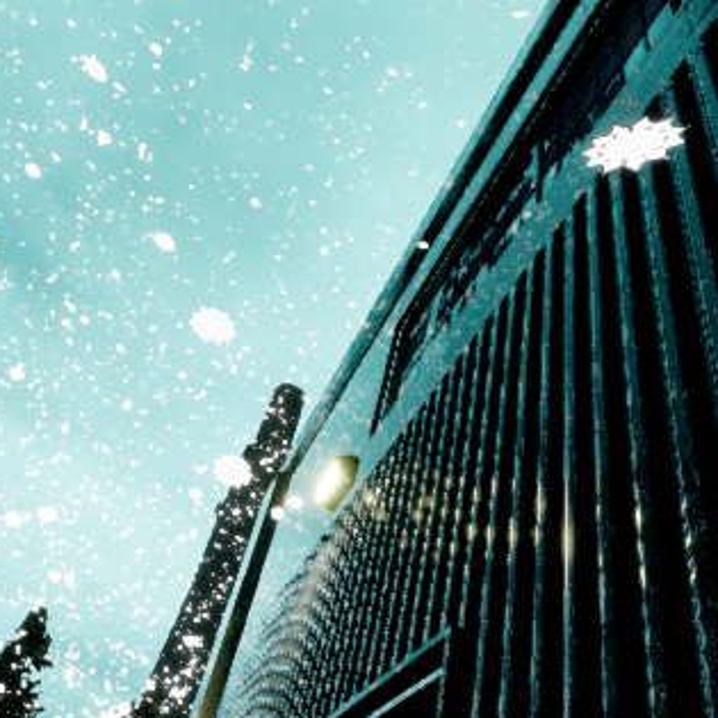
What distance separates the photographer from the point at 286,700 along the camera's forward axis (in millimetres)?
4801

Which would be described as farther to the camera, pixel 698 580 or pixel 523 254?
pixel 523 254

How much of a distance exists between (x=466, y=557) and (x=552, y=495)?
0.62m

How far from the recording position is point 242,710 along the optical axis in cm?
610

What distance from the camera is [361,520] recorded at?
4.99 m

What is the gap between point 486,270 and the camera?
5.33 m

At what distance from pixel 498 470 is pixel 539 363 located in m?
0.49

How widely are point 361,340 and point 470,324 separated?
11.4 feet

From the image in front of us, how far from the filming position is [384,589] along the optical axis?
152 inches

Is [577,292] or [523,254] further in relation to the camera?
[523,254]

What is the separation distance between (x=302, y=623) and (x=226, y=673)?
2883 millimetres

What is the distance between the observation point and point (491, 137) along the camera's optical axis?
6.23 m

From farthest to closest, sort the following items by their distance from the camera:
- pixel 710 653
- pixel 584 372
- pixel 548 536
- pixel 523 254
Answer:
pixel 523 254 > pixel 584 372 > pixel 548 536 > pixel 710 653

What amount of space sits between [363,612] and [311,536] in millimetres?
2546

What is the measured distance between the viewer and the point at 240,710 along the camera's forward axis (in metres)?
6.19

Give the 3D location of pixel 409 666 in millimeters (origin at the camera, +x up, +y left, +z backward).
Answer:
(-1282, -202, -2963)

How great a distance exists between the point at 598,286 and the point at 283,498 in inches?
277

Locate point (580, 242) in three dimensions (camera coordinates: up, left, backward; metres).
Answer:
(0.49, -0.96, -3.40)

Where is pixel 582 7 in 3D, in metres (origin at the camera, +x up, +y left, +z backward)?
(2.33, -1.47, -5.33)

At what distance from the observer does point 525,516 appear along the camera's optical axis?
106 inches

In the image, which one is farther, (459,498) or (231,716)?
(231,716)

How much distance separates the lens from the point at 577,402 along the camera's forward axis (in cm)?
271

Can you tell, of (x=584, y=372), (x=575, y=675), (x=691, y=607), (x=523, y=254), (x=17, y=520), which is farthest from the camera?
(x=17, y=520)
